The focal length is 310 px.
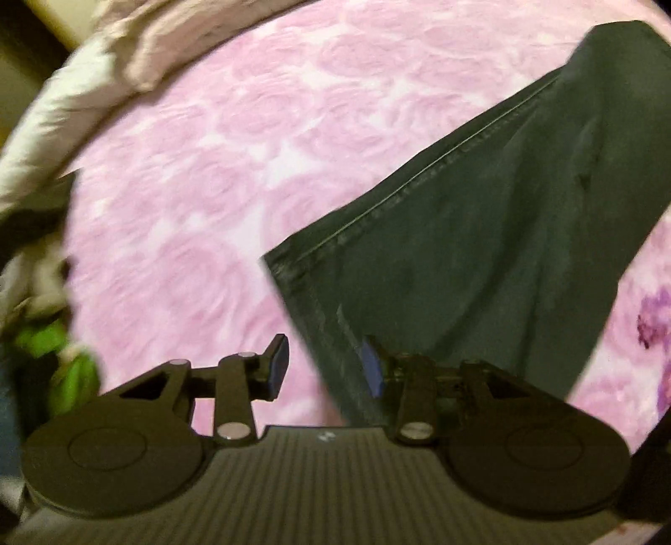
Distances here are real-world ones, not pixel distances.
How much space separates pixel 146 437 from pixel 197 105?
0.454 m

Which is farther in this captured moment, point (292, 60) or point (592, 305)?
point (292, 60)

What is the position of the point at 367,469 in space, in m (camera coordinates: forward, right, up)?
(0.051, 0.007, -0.038)

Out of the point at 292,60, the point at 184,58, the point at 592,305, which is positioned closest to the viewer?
the point at 592,305

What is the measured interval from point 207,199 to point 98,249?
192mm

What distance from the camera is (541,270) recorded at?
0.191 meters

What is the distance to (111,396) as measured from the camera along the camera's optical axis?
0.064m

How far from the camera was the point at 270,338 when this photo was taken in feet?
0.772

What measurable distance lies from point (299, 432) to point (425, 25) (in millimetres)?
494

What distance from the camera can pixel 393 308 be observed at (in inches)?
8.33

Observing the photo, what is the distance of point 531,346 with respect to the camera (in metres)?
0.179

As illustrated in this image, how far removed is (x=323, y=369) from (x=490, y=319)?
0.121m

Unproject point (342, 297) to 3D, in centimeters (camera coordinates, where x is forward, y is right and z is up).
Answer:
(22.5, 1.0, -1.9)

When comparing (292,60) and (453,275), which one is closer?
(453,275)

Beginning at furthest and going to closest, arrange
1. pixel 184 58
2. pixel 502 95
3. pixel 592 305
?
pixel 184 58 → pixel 502 95 → pixel 592 305

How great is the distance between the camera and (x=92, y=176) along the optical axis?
40.7 centimetres

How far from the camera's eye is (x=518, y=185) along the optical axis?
0.706 feet

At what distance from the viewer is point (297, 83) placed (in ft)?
1.108

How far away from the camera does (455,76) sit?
0.934 ft

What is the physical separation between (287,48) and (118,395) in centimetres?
47.5

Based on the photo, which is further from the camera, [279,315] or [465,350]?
[279,315]

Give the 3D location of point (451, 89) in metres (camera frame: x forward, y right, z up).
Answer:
(0.279, 0.132, 0.193)

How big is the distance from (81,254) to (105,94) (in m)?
0.319
